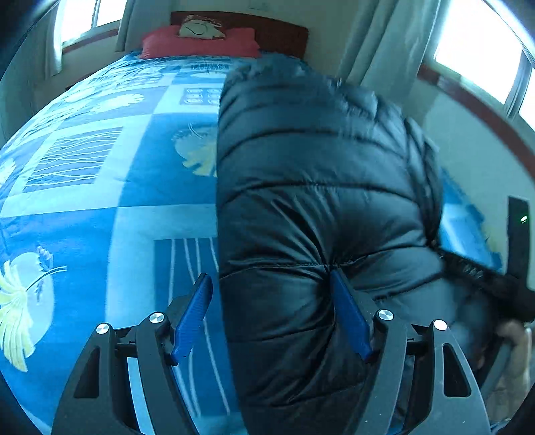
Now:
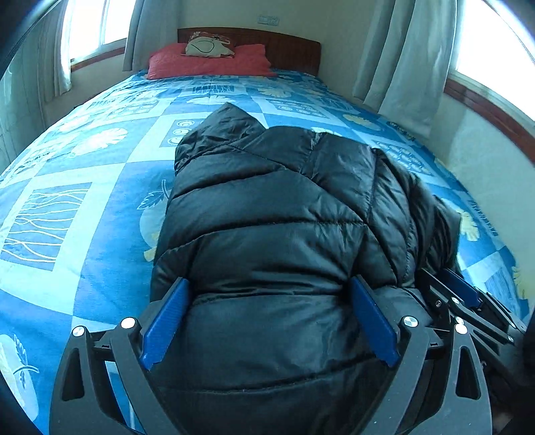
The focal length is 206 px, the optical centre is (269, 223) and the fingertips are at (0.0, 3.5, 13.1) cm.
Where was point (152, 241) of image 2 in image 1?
[188, 156]
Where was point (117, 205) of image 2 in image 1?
[153, 138]
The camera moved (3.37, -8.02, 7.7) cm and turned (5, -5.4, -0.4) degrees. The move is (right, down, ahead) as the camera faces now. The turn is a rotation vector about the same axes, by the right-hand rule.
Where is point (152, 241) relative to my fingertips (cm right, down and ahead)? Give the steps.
Same point in image 1: (188, 156)
Lens distortion: too large to triangulate
Depth by eye ≈ 17.1 cm
Right of the camera ≈ -11.1 cm
Down from the camera ≈ 1.7 cm
From the fingertips = (right, down, depth) - fingertips = (-11.1, 1.7, 17.1) - (0.0, 3.5, 13.1) = (-11.1, -1.8, 4.0) cm
Between the fingers? no
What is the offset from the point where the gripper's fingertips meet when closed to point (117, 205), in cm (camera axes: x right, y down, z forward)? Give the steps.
Same point in image 1: (153, 138)
Lens distortion: too large to triangulate
Depth by eye ≈ 18.9 cm
Right of the camera ≈ -17.6 cm
Down from the camera ≈ -2.2 cm
From the fingertips = (right, down, depth) - fingertips = (-17.6, -2.2, 18.9) - (0.0, 3.5, 13.1) = (-17.6, -5.7, 5.8) cm
Between the fingers? no
